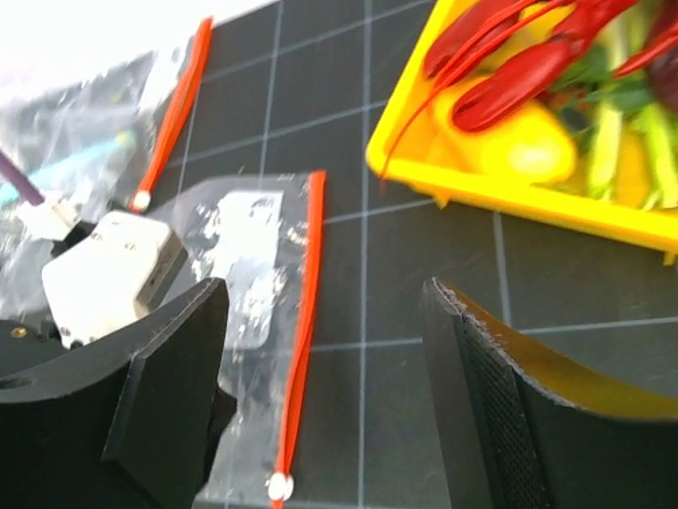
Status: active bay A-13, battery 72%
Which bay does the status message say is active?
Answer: Bay A-13
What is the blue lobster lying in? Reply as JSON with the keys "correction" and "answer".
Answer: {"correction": "The lobster is red, not blue.", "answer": "a yellow tray"}
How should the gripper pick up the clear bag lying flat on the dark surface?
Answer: Pinch it gently by its stiffer coloured zip edge and lift slowly, since the thin plastic can crease or slip.
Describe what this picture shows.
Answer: Dark gripper jaws are held over a dark surface with a pale grid, with clear zip bags with red-orange edges on the left and a yellow tray holding a red toy lobster and other colourful items at the upper right.
Tell me which of the point at (39,116) and the zipper near (300,328) sits nearer to the lens.
Answer: the zipper near (300,328)
